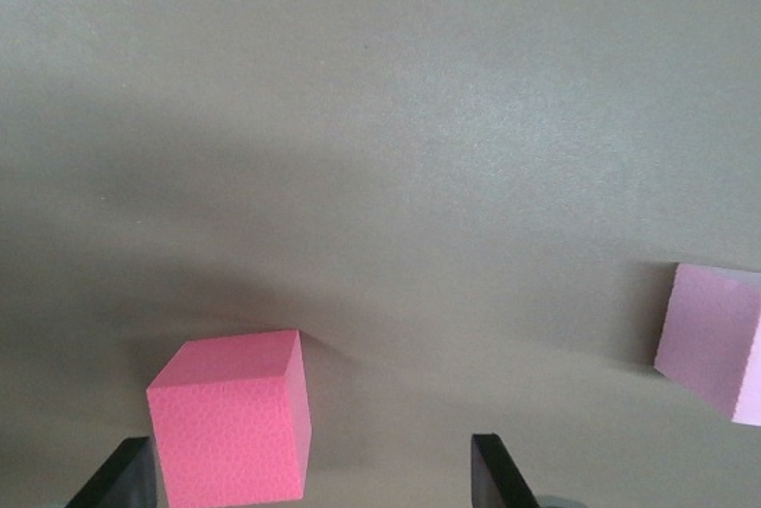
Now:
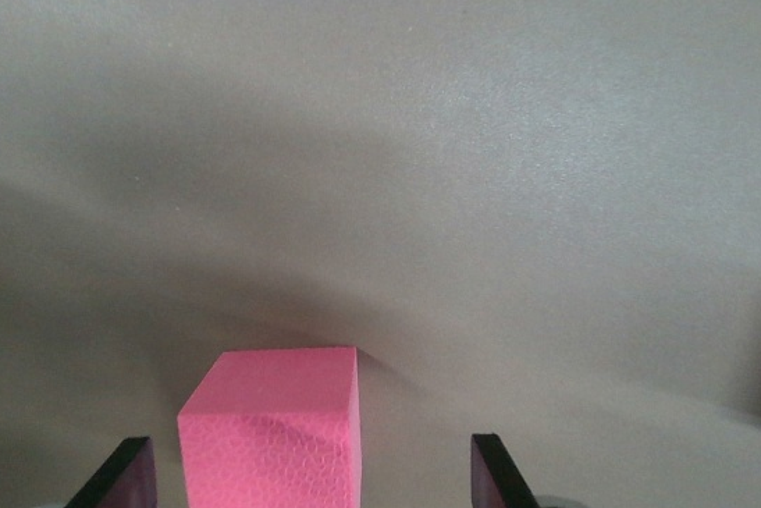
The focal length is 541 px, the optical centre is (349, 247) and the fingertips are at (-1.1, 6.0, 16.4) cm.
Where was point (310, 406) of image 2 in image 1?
[256, 376]
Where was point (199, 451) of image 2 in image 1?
[166, 418]
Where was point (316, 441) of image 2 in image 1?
[261, 402]
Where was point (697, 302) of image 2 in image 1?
[576, 272]
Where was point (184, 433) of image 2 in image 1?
[153, 403]
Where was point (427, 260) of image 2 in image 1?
[353, 252]
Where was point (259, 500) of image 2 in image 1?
[218, 455]
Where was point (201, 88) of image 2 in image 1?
[153, 120]
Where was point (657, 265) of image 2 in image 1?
[541, 243]
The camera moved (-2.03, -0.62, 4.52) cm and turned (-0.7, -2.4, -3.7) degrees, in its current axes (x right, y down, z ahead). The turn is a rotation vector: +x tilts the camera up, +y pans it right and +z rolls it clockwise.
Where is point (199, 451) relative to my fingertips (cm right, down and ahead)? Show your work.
In image 1: (166, 418)
Lens distortion: small
Corrected for the turn = (166, 418) rotated by (0.7, 2.4, 3.7) degrees = (181, 397)
Shift in y = 397 - 451 = -54 px
Pixels from centre = 397 - 247 = 150 px
Depth = (focal length * move down - pixels from centre * move ahead) / shift = (541 * (-0.62) - 150 * 4.52) / (-54) = (-335.42 - 678) / (-54) = -1013.42 / (-54) = 18.8 cm
Right of the camera = (x - centre x) * depth / focal length = (199 - 349) * 18.8 / 541 = -5.2 cm
Down from the camera = (y - centre y) * depth / focal length = (451 - 247) * 18.8 / 541 = 7.1 cm
Offset = (right, down, depth) - fingertips = (-5.2, 7.1, 18.8) - (-1.1, 6.0, 16.4) = (-4.1, 1.1, 2.4) cm
Is that point where the fingertips would close? no
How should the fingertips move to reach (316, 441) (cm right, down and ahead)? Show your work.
In image 1: (261, 402)
Lens distortion: small
Corrected for the turn = (261, 402) rotated by (0.7, 2.4, 3.7) degrees = (275, 389)
Shift in y = 389 - 441 = -52 px
Pixels from centre = 389 - 247 = 142 px
Depth = (focal length * move down - pixels from centre * move ahead) / shift = (541 * (-0.62) - 142 * 4.52) / (-52) = (-335.42 - 641.84) / (-52) = -977.26 / (-52) = 18.8 cm
Right of the camera = (x - centre x) * depth / focal length = (316 - 349) * 18.8 / 541 = -1.1 cm
Down from the camera = (y - centre y) * depth / focal length = (441 - 247) * 18.8 / 541 = 6.7 cm
Offset = (right, down, depth) - fingertips = (-1.1, 6.7, 18.8) - (-1.1, 6.0, 16.4) = (0.0, 0.7, 2.4) cm
Is that point where the fingertips would close? no
